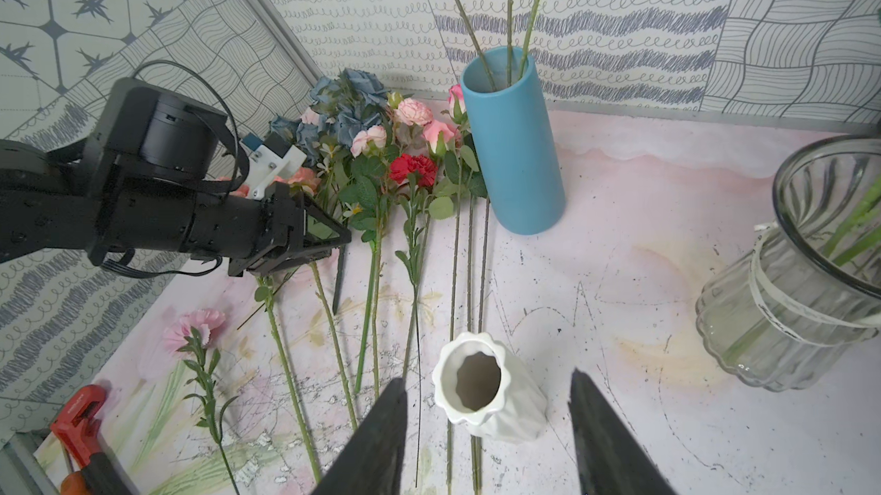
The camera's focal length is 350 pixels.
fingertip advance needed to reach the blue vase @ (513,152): 26.7 cm
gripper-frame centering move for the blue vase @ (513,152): Right by 2.7 cm, then down by 3.0 cm
